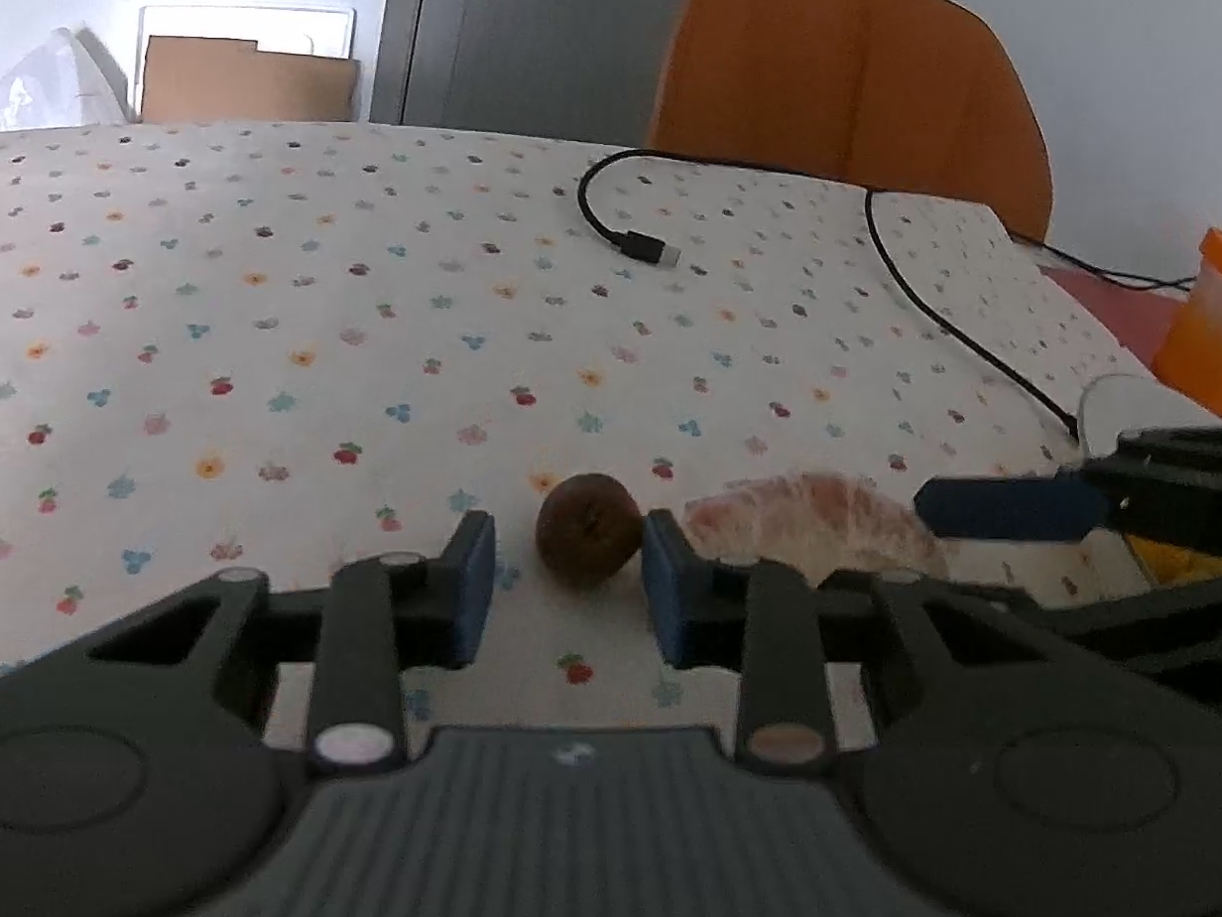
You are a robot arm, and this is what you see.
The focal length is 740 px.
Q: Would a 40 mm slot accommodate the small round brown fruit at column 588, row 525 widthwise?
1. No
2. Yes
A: 2.
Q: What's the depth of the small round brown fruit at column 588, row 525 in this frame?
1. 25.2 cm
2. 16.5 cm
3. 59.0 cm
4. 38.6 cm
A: 2.
